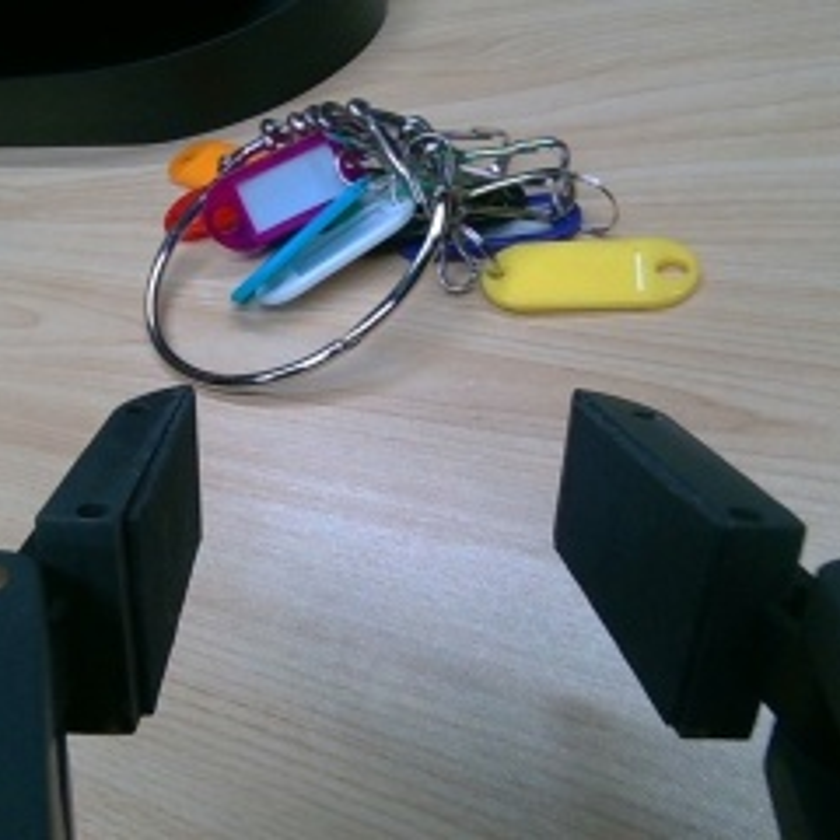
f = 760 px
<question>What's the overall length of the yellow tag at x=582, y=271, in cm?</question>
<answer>Best guess, 4.7 centimeters.</answer>
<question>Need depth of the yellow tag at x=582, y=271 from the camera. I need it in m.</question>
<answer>Around 0.176 meters.</answer>
